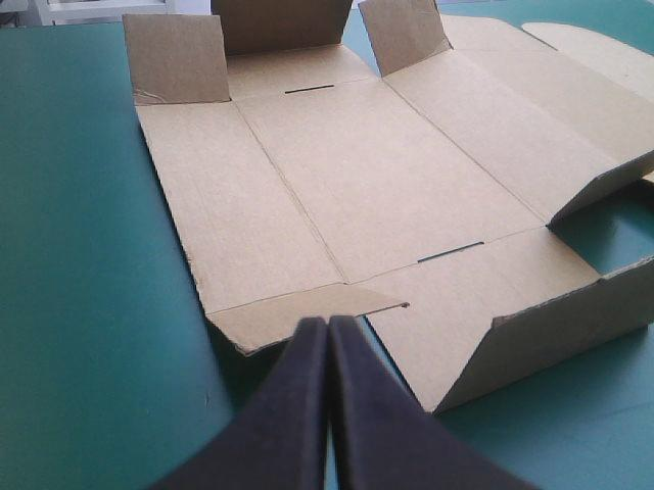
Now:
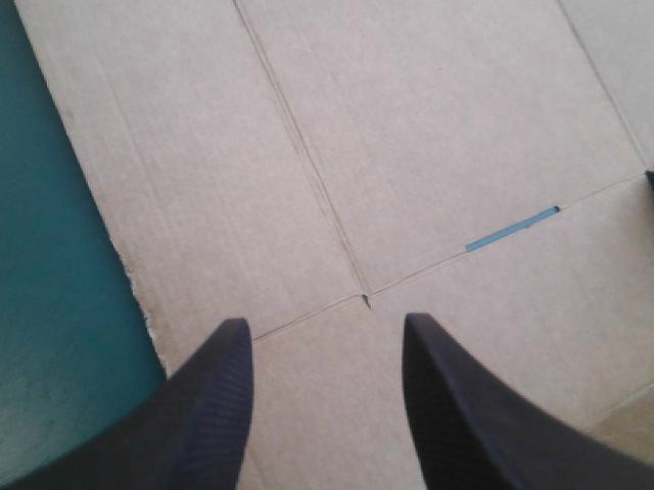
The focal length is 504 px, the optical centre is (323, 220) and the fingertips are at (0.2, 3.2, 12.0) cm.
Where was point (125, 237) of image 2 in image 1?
[190, 244]
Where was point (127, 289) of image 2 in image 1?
[187, 269]
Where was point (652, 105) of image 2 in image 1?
[539, 193]
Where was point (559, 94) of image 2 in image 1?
[472, 189]
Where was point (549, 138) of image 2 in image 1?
[469, 209]
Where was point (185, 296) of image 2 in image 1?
[223, 273]
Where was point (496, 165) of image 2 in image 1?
[434, 221]
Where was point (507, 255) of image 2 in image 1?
[448, 265]
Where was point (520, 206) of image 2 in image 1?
[455, 241]
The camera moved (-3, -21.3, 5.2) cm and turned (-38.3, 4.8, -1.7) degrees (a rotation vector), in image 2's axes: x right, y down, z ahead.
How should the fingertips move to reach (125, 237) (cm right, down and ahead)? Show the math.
Same point in image 1: (190, 244)
Lens distortion: small
With the camera's turn undone = (190, 244) rotated by (38.3, -4.8, 1.7) degrees = (110, -153)
Shift in y = -153 - 237 = -390 px
Pixels from centre = -153 - 220 = -373 px
Depth = (focal length · move down - pixels from centre · move ahead) / shift = (504 · (-21.3) - (-373) · 5.2) / (-390) = (-10735.2 - (-1939.6)) / (-390) = -8795.6 / (-390) = 22.6 cm
Right of the camera = (x - centre x) · depth / focal length = (125 - 323) · 22.6 / 504 = -8.9 cm
Down from the camera = (y - centre y) · depth / focal length = (237 - 220) · 22.6 / 504 = 0.8 cm
From the fingertips = (right, down, depth) - fingertips = (-8.9, 0.8, 22.6) - (0.2, 3.2, 12.0) = (-9.1, -2.4, 10.6) cm
Would closing now pinch that exact spot? no
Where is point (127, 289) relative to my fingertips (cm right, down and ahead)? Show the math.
Same point in image 1: (187, 269)
Lens distortion: small
With the camera's turn undone = (187, 269) rotated by (38.3, -4.8, 1.7) degrees = (112, -115)
Shift in y = -115 - 289 = -404 px
Pixels from centre = -115 - 220 = -335 px
Depth = (focal length · move down - pixels from centre · move ahead) / shift = (504 · (-21.3) - (-335) · 5.2) / (-404) = (-10735.2 - (-1742)) / (-404) = -8993.2 / (-404) = 22.3 cm
Right of the camera = (x - centre x) · depth / focal length = (127 - 323) · 22.3 / 504 = -8.7 cm
Down from the camera = (y - centre y) · depth / focal length = (289 - 220) · 22.3 / 504 = 3.1 cm
From the fingertips = (right, down, depth) - fingertips = (-8.7, 3.1, 22.3) - (0.2, 3.2, 12.0) = (-8.9, -0.1, 10.3) cm
Would closing now pinch that exact spot? no
